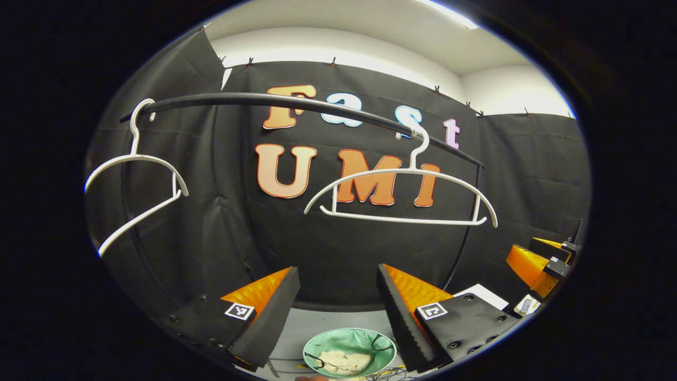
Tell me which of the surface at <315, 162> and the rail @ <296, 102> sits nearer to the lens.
It's the rail @ <296, 102>.

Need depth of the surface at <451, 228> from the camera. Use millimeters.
Roughly 846 mm from the viewpoint.

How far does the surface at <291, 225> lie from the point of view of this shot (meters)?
Roughly 0.879 m.

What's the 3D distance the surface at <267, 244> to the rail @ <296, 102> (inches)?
The distance is about 36.3 in.

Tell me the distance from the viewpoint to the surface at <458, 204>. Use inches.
Its depth is about 32.9 in.

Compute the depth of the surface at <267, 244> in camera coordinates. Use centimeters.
About 89.2 cm from the camera.

